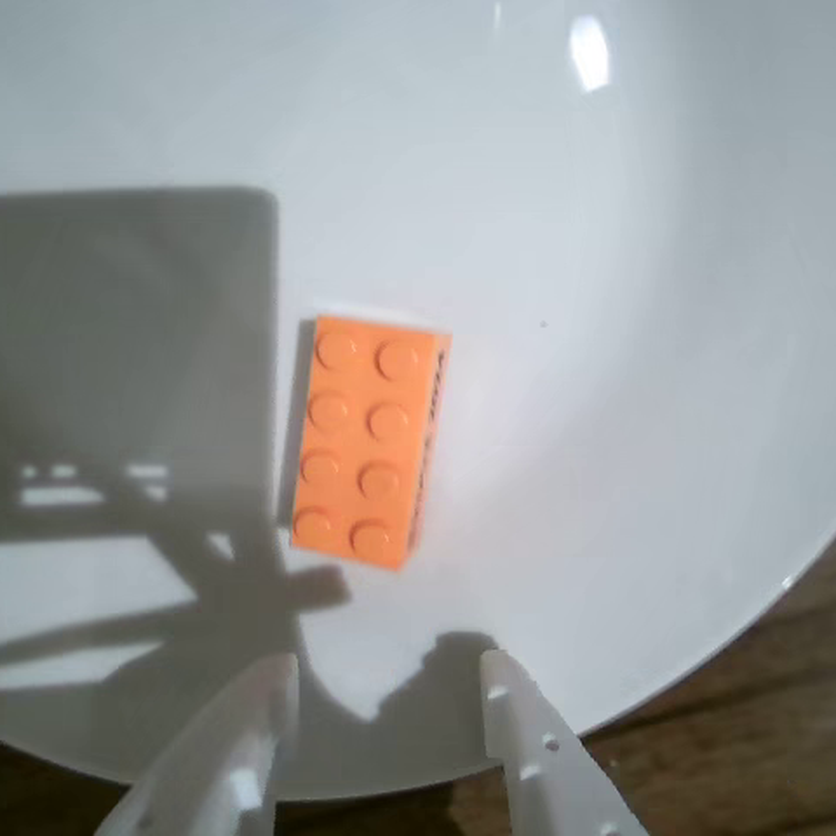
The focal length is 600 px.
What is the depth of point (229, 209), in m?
0.107
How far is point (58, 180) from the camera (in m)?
0.107
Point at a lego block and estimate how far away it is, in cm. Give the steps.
Position in the image: (368, 441)
Opposite edges: (342, 557), (380, 323)
Apparent size = √((380 - 342)² + (557 - 323)²) = 237 px
Actual size ≈ 3.7 cm
Depth = focal length × actual size / apparent size = 600 × 3.7 / 237 = 9.4 cm
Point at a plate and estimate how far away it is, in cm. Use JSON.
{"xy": [732, 262], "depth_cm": 9.1}
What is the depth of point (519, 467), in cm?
10.0
